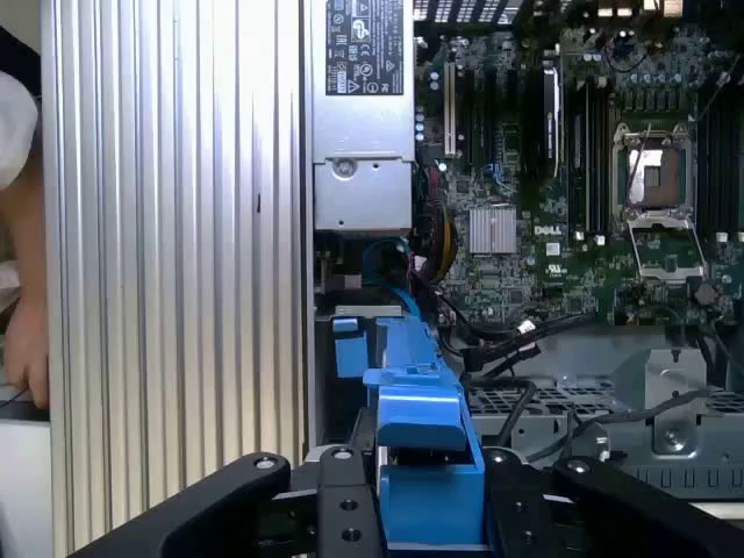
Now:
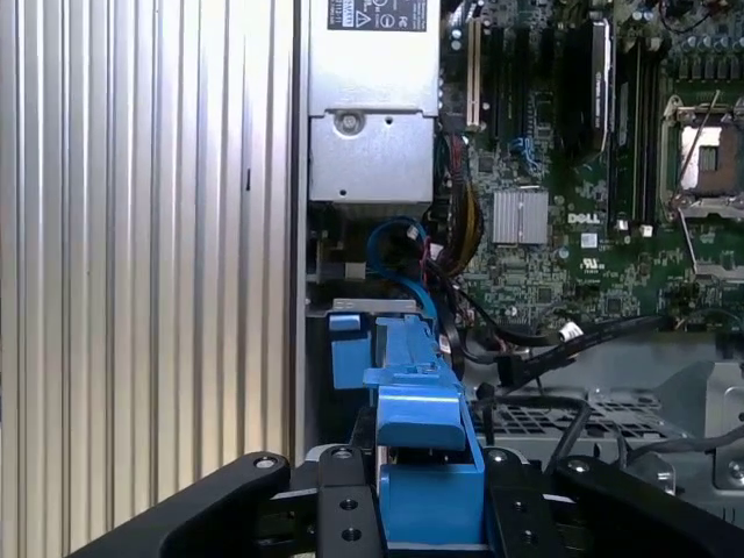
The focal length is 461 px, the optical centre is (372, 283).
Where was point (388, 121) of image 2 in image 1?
[375, 166]
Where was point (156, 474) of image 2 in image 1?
[184, 459]
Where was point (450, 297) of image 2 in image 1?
[432, 301]
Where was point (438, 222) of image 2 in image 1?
[422, 237]
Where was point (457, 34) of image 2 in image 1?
[435, 76]
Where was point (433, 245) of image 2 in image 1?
[417, 258]
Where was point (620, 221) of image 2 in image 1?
[577, 232]
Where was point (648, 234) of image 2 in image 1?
[601, 242]
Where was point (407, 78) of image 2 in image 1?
[389, 132]
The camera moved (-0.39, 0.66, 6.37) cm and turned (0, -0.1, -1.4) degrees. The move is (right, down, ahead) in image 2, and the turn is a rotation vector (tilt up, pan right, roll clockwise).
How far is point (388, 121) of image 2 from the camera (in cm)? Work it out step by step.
In image 1: (375, 166)
Lens distortion: small
Without the rotation = (375, 166) rotated by (0, 0.1, 1.4) degrees = (379, 166)
Disparity in y = 166 - 121 = 45 px
Pixels from centre = 166 - 283 = -117 px
Depth = (focal length · move down - pixels from centre · move ahead) / disparity = (461 · 0.66 - (-117) · 6.37) / 45 = (304.26 - (-745.29)) / 45 = 1049.55 / 45 = 23.3 cm
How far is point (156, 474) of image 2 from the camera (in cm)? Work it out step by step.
In image 1: (184, 459)
Lens distortion: small
Without the rotation = (184, 459) rotated by (0, 0.1, 1.4) degrees = (181, 454)
Disparity in x = 181 - 156 = 25 px
Pixels from centre = 181 - 372 = -191 px
Depth = (focal length · move right - pixels from centre · move ahead) / disparity = (461 · (-0.39) - (-191) · 6.37) / 25 = (-179.79 - (-1216.67)) / 25 = 1036.88 / 25 = 41.5 cm
